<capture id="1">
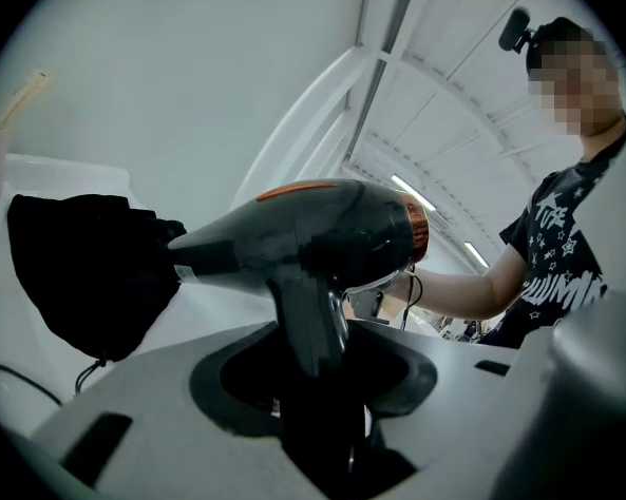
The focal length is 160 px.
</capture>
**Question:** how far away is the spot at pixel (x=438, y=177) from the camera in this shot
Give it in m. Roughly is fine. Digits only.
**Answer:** 2.2

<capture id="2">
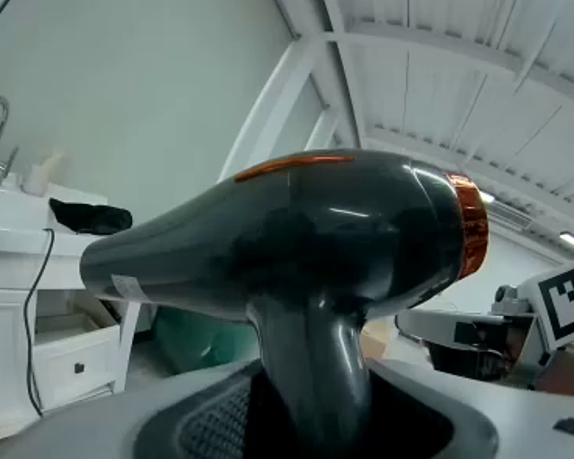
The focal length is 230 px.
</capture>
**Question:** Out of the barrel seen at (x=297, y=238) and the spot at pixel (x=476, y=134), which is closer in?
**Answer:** barrel seen at (x=297, y=238)

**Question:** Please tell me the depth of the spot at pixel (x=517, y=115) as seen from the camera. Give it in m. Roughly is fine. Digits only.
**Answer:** 1.5

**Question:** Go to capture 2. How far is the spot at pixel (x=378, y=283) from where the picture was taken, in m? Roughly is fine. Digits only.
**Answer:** 0.1

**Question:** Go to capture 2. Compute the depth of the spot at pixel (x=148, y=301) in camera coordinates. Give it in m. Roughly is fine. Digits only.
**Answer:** 0.1

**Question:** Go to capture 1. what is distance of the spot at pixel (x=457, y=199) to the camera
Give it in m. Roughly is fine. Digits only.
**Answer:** 2.4

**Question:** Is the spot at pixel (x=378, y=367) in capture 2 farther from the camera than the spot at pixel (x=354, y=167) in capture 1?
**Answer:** no

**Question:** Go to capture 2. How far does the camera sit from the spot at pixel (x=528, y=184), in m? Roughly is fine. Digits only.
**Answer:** 2.1

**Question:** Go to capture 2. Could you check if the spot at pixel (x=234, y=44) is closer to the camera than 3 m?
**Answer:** yes

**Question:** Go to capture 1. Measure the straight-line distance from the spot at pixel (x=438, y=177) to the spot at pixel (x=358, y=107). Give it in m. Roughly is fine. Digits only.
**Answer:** 1.9

